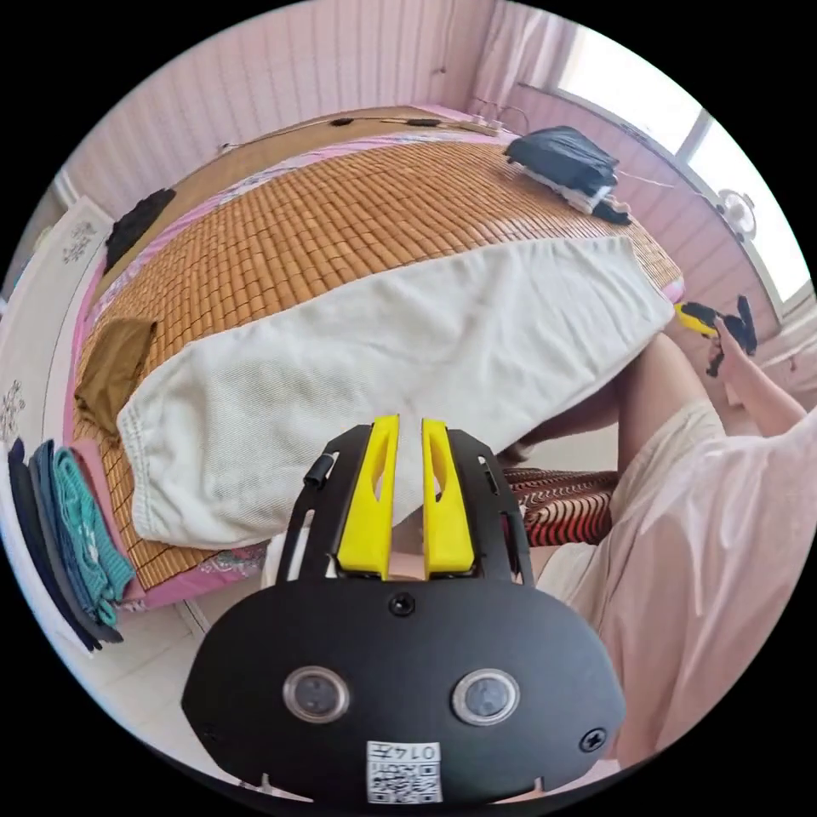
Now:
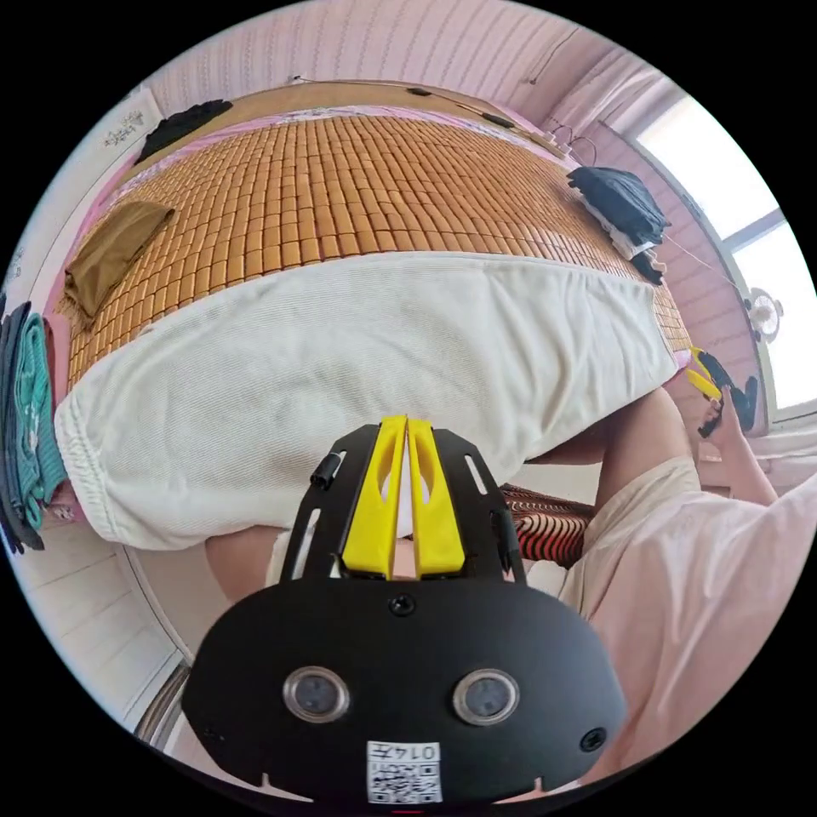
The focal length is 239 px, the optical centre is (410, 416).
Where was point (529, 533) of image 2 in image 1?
[549, 521]
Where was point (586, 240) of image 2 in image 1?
[539, 212]
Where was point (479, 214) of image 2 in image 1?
[425, 235]
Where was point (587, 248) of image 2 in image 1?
[542, 221]
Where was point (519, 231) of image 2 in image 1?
[467, 234]
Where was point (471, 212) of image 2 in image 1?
[416, 235]
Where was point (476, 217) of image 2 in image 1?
[422, 239]
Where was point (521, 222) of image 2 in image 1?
[467, 224]
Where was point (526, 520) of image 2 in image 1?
[545, 510]
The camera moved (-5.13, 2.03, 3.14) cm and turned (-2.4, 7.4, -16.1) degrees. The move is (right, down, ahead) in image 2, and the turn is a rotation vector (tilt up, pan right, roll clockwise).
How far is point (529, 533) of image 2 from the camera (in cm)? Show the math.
Match in image 1: (549, 521)
Lens distortion: too large to triangulate
Depth by eye: about 28.6 cm
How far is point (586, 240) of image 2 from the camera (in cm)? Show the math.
Match in image 1: (539, 212)
Lens distortion: too large to triangulate
Depth by eye: about 40.4 cm
